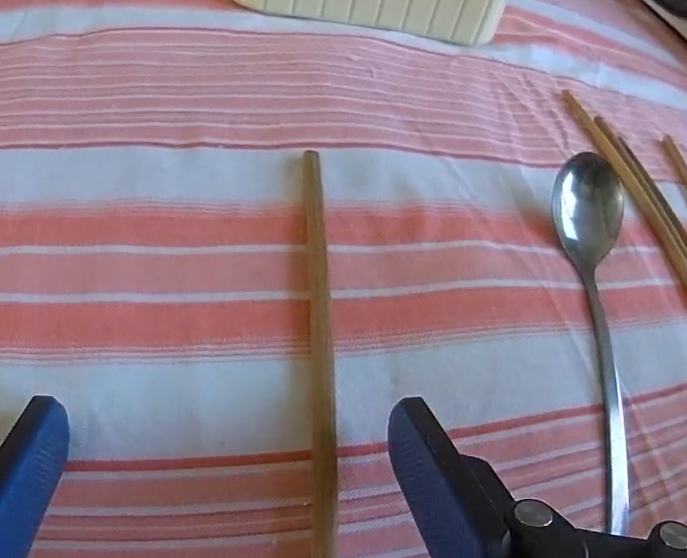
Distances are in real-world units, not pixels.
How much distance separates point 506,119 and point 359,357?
0.507 ft

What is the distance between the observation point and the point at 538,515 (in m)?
0.078

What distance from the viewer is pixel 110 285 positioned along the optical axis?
0.134 metres

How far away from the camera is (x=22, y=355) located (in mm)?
115

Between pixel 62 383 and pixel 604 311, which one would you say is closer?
pixel 62 383

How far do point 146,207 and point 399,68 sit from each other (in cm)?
14.3

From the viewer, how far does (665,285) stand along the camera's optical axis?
20.2cm

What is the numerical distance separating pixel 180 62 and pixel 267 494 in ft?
0.559

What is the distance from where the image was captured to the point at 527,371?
15.4 centimetres

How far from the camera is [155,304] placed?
0.441 feet

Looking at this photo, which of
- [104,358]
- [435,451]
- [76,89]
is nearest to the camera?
[435,451]

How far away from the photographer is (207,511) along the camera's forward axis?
0.355ft

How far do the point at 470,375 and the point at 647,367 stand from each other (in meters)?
0.079

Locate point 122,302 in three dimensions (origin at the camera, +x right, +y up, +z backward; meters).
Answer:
(-0.057, -0.006, -0.132)

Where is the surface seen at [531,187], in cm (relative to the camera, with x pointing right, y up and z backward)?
(7.9, 3.6, -21.0)

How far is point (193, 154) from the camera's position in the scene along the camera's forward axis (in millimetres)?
171

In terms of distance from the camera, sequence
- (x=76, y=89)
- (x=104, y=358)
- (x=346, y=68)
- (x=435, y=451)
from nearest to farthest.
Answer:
1. (x=435, y=451)
2. (x=104, y=358)
3. (x=76, y=89)
4. (x=346, y=68)

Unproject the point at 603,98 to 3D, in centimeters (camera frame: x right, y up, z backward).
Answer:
(16.5, 10.6, -29.0)

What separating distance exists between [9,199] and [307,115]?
112 millimetres

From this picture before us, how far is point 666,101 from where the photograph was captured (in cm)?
32.9

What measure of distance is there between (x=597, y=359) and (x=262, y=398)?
0.371 feet

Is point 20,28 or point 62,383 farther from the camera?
point 20,28
